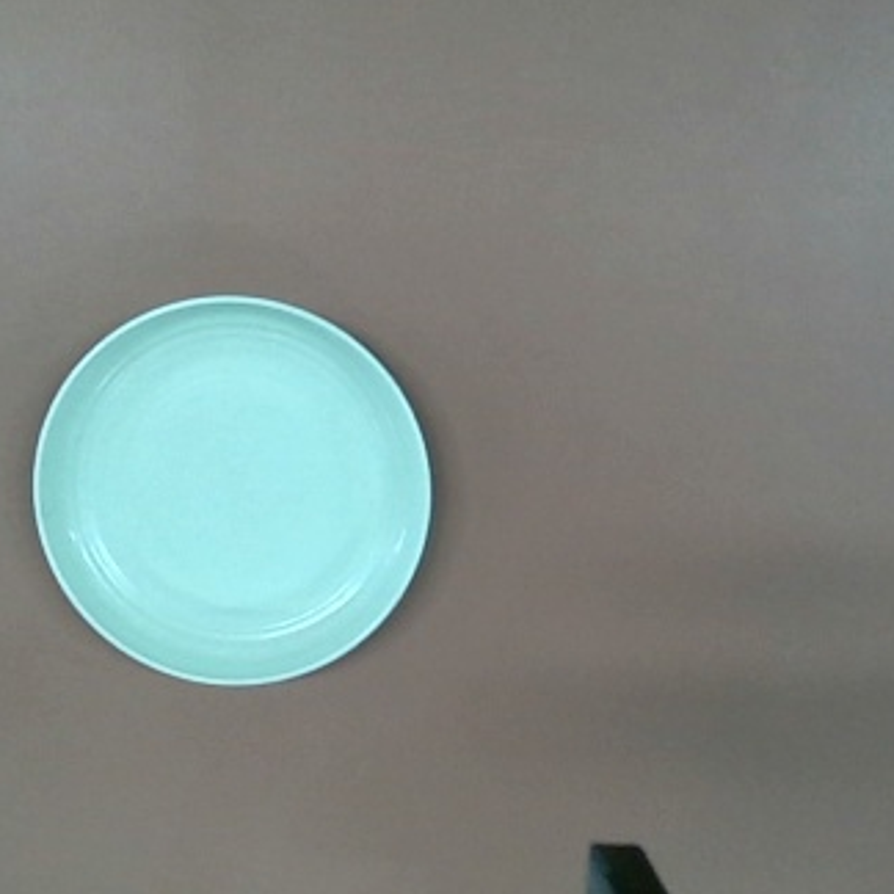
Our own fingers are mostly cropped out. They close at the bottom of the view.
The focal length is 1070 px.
Tell me how much farther the gripper must advance to line up with the blue plate at (233, 489). Use centimeters. Number only. 39.3
hmm, the blue plate at (233, 489)... left of my hand or right? left
on the wrist cam picture how far up or down is the blue plate at (233, 489) from where the fingers aim
Use centimeters. up 0.9
